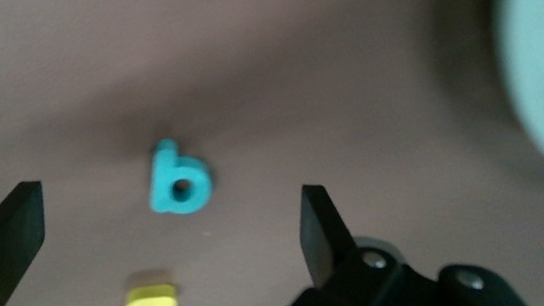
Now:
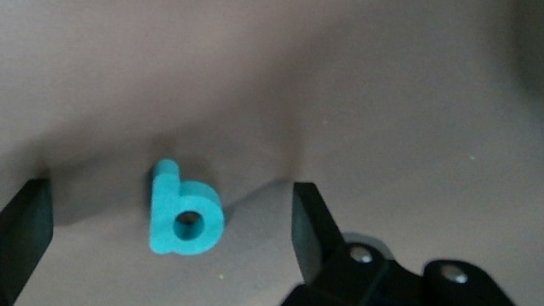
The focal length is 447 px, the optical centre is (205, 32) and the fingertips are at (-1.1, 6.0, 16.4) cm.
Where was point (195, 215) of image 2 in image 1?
[188, 183]
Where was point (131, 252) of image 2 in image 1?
[135, 208]
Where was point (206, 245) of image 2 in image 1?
[196, 206]
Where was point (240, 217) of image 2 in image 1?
[224, 186]
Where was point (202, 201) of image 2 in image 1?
[195, 172]
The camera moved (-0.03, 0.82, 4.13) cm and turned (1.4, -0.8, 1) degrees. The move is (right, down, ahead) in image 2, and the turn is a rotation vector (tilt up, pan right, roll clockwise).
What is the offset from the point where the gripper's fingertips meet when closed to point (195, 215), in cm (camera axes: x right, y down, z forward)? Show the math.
Same point in image 1: (188, 183)
Lens distortion: small
Without the rotation = (188, 183) rotated by (-1.4, 0.8, -1) degrees = (197, 195)
Shift in y = 195 - 215 = -20 px
Pixels from centre = 195 - 32 = 163 px
Depth = (focal length · move down - pixels from centre · move ahead) / shift = (447 · 0.82 - 163 · 4.13) / (-20) = (366.54 - 673.19) / (-20) = -306.65 / (-20) = 15.3 cm
Right of the camera = (x - centre x) · depth / focal length = (195 - 205) · 15.3 / 447 = -0.3 cm
Down from the camera = (y - centre y) · depth / focal length = (215 - 32) · 15.3 / 447 = 6.3 cm
Offset = (right, down, depth) - fingertips = (-0.3, 6.3, 15.3) - (-1.1, 6.0, 16.4) = (0.8, 0.3, -1.1) cm
If I closed now, would that point be between the fingertips? yes
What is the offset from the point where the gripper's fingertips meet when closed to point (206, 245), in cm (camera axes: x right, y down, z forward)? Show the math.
Same point in image 1: (196, 206)
Lens distortion: small
Without the rotation = (196, 206) rotated by (-1.4, 0.8, -1) degrees = (205, 219)
Shift in y = 219 - 245 = -26 px
Pixels from centre = 219 - 32 = 187 px
Depth = (focal length · move down - pixels from centre · move ahead) / shift = (447 · 0.82 - 187 · 4.13) / (-26) = (366.54 - 772.31) / (-26) = -405.77 / (-26) = 15.6 cm
Right of the camera = (x - centre x) · depth / focal length = (206 - 205) · 15.6 / 447 = 0.0 cm
Down from the camera = (y - centre y) · depth / focal length = (245 - 32) · 15.6 / 447 = 7.4 cm
Offset = (right, down, depth) - fingertips = (0.0, 7.4, 15.6) - (-1.1, 6.0, 16.4) = (1.1, 1.4, -0.8) cm
If I closed now, would that point be between the fingertips? maybe
